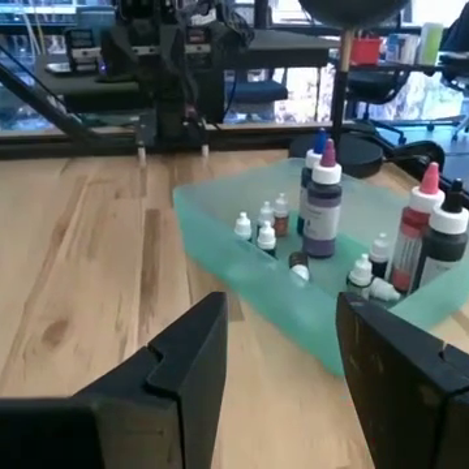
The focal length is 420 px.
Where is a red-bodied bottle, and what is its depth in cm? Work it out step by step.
Location: (426, 194)
Edge pixels: (393, 285), (437, 165)
Span in the image = √((437 − 393)² + (285 − 165)²) = 128 px
Real span ≈ 11.3 cm
Depth = focal length × real span ÷ span in the image = 420 × 11.3 ÷ 128 = 37.1 cm
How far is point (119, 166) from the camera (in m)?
0.68
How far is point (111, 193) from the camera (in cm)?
58.2
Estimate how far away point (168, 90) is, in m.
0.69
